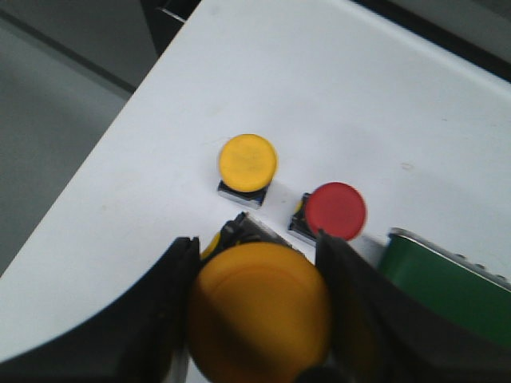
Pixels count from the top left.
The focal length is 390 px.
- If the red button @ (336, 211) and the yellow button @ (247, 159) got mixed up and traded places, where would the red button @ (336, 211) sit relative to the yellow button @ (247, 159) afterward, left or right?
- left
- From the camera's spot, on which side of the red button @ (336, 211) should I tell someone to look for the yellow button @ (247, 159), right or left?
- left
